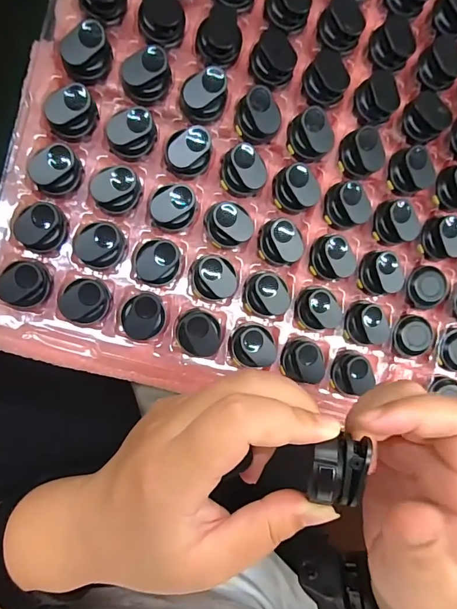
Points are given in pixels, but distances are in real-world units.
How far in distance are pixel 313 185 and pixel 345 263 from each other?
0.179ft

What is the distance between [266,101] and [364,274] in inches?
5.12

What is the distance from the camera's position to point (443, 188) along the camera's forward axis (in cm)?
29.5

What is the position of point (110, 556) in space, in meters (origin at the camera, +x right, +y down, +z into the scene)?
(-0.052, 0.111, 0.159)

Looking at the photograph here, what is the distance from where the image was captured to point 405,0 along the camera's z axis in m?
0.284

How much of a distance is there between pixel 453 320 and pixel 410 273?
0.047 metres

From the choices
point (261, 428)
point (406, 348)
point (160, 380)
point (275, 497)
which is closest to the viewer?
point (261, 428)

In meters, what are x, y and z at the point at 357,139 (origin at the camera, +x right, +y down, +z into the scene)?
(0.083, -0.106, 0.272)

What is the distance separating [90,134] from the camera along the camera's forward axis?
0.249 meters

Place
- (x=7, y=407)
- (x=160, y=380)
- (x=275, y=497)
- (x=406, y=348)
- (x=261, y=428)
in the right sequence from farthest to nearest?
1. (x=7, y=407)
2. (x=406, y=348)
3. (x=160, y=380)
4. (x=275, y=497)
5. (x=261, y=428)

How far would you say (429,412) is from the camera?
0.161 m

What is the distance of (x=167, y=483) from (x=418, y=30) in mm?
342

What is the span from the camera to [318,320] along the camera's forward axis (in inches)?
10.43

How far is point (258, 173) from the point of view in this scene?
0.259m

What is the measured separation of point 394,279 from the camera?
277mm

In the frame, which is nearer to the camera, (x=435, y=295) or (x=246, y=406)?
(x=246, y=406)

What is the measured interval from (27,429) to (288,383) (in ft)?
1.559

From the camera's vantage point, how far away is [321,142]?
0.884ft

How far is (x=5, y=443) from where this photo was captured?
1.545 feet

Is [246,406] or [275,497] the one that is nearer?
[246,406]

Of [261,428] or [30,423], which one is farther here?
[30,423]

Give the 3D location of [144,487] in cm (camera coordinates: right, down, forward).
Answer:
(-3.2, 7.0, 14.1)

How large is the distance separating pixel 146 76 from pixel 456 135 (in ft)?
0.706
